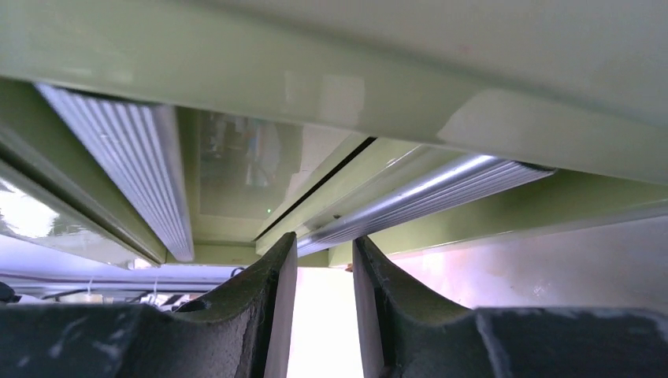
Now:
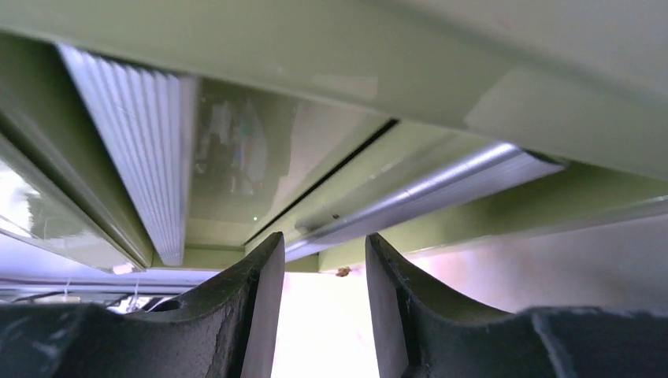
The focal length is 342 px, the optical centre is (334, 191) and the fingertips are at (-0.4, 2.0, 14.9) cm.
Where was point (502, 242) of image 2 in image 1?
[508, 240]
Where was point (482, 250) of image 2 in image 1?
[488, 248]
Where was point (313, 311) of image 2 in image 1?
[324, 308]
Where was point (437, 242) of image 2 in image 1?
[443, 240]
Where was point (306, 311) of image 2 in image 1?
[317, 308]
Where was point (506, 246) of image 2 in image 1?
[512, 243]
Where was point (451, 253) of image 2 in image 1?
[457, 250]
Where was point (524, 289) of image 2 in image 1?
[528, 282]
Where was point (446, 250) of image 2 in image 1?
[452, 248]
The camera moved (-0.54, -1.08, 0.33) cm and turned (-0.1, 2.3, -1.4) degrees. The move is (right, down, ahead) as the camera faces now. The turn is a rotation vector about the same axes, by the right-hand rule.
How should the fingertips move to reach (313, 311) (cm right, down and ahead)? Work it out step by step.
In image 1: (324, 308)
Lens distortion: small
Corrected for the turn = (324, 308) rotated by (0.1, -2.3, 1.4) degrees = (307, 307)
Disparity in x = 307 - 313 = -6 px, too small to triangulate
Depth by eye ≈ 33.3 cm
Right of the camera = (x - centre x) · depth / focal length = (313 - 334) · 33.3 / 342 = -2.0 cm
Down from the camera = (y - centre y) · depth / focal length = (311 - 191) · 33.3 / 342 = 11.7 cm
From the fingertips = (right, down, depth) - fingertips = (-2.0, 11.7, 33.3) - (-0.4, 2.0, 14.9) = (-1.6, 9.7, 18.4) cm
Would closing now pinch that exact spot? no
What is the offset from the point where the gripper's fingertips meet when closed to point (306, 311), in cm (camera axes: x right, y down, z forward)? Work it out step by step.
In image 1: (317, 308)
Lens distortion: small
Corrected for the turn = (317, 308) rotated by (0.1, -2.3, 1.4) degrees = (300, 307)
Disparity in x = 300 - 306 = -6 px, too small to triangulate
Depth by eye ≈ 35.6 cm
Right of the camera = (x - centre x) · depth / focal length = (306 - 334) · 35.6 / 342 = -2.9 cm
Down from the camera = (y - centre y) · depth / focal length = (311 - 191) · 35.6 / 342 = 12.5 cm
From the fingertips = (right, down, depth) - fingertips = (-2.9, 12.5, 35.6) - (-0.4, 2.0, 14.9) = (-2.5, 10.5, 20.7) cm
Would closing now pinch that exact spot? no
